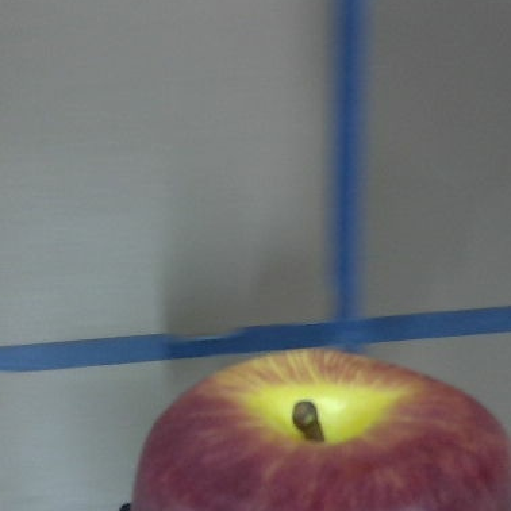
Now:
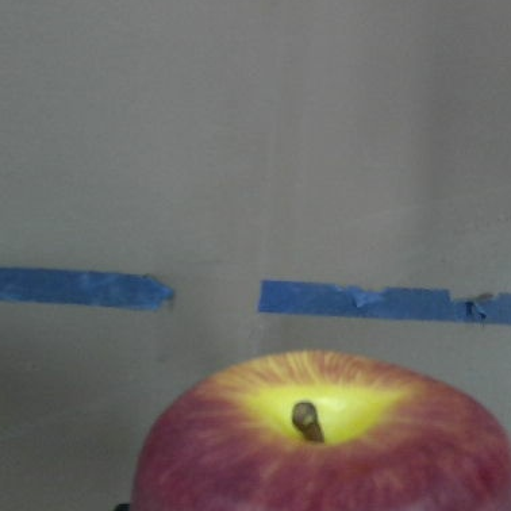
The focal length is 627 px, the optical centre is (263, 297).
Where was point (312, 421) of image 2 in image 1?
moved
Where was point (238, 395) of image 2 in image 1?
moved
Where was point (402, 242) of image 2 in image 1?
out of view
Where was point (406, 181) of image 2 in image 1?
out of view
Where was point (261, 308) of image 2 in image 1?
out of view
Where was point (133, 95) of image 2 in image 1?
out of view
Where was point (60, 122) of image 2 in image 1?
out of view
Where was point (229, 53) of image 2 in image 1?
out of view
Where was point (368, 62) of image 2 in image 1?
out of view
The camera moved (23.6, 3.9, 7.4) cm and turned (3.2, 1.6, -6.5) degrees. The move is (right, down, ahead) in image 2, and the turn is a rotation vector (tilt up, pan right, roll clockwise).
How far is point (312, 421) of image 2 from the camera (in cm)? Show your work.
Match in image 1: it moved, so can't triangulate
Estimated depth ≈ 13.5 cm
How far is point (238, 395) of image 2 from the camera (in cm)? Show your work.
Match in image 1: it moved, so can't triangulate
Estimated depth ≈ 14.5 cm
